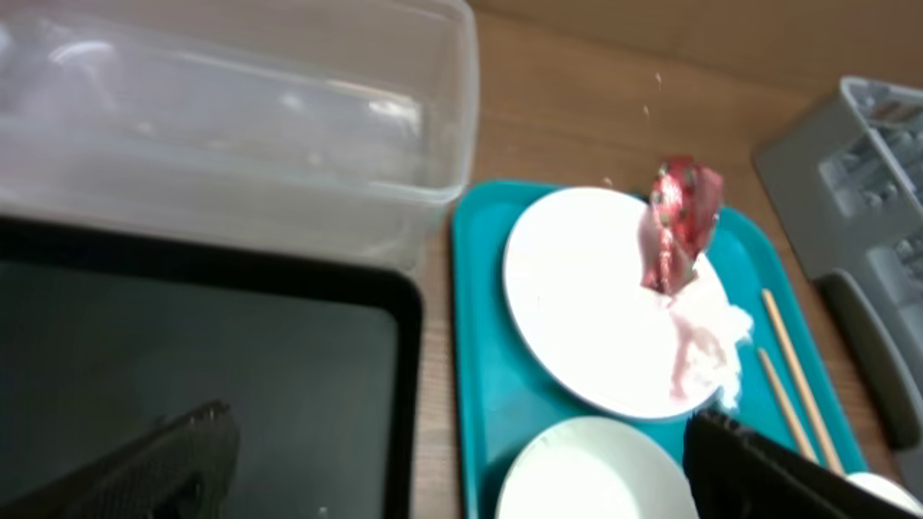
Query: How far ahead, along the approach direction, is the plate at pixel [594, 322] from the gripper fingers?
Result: Approx. 225 millimeters.
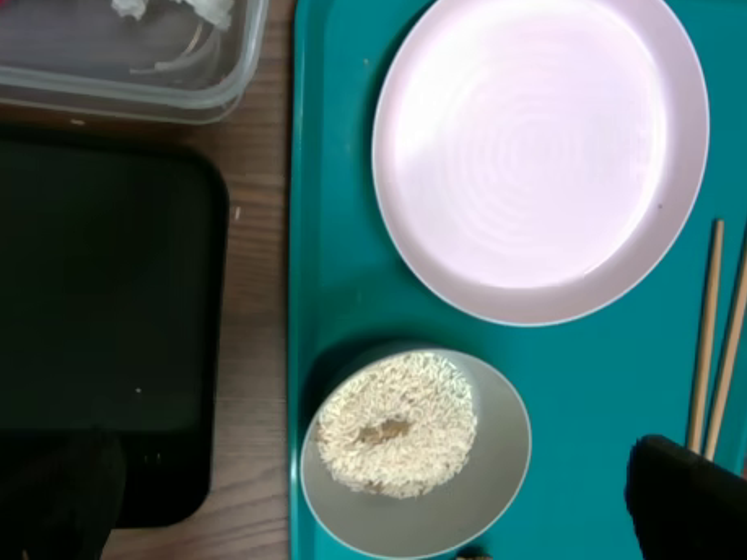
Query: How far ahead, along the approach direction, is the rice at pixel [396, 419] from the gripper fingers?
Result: Approx. 154 millimeters.
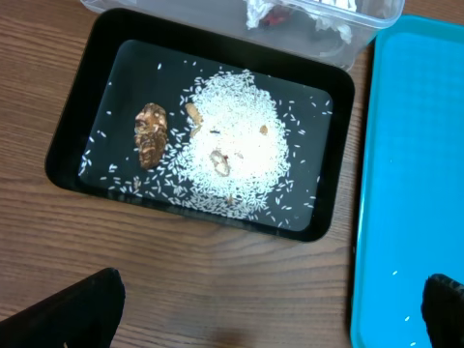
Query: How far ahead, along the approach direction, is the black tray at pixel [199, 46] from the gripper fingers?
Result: Approx. 294 millimeters.
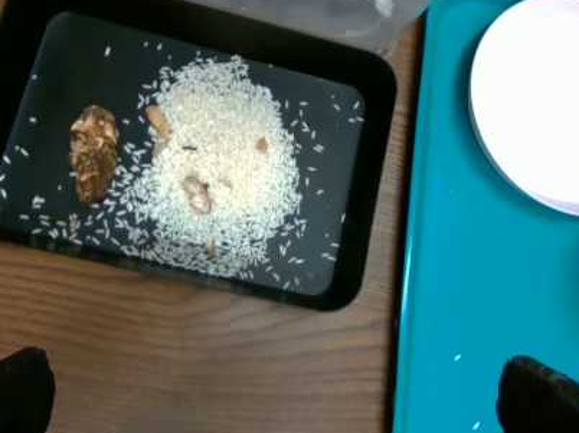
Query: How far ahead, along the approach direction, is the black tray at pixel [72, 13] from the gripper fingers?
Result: Approx. 302 millimeters.
